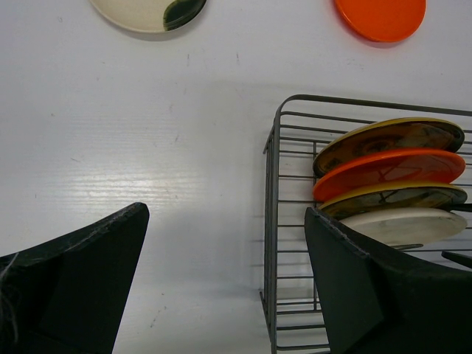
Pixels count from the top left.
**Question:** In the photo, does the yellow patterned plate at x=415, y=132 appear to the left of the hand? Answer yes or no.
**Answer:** No

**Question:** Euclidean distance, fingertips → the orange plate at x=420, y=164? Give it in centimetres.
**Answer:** The fingertips are 21.2 cm from the orange plate at x=420, y=164.

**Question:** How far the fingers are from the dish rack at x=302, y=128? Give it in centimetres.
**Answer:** roughly 26.7 cm

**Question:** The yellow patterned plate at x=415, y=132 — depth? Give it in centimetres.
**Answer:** 26.2 cm.

